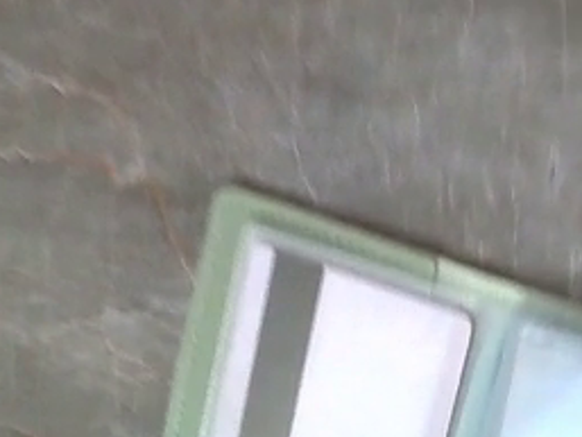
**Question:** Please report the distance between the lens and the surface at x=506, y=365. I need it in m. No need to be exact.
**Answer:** Looks like 0.18 m.

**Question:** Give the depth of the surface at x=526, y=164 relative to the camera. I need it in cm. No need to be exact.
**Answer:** Somewhere near 18 cm.

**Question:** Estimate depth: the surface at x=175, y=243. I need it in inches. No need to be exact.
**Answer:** Maybe 9 in.

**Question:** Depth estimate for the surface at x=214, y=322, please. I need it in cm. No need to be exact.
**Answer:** The depth is 22 cm.

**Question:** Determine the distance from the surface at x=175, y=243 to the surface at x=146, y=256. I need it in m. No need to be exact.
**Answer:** The distance is about 0.01 m.

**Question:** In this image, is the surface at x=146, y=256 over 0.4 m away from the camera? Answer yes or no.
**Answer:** no

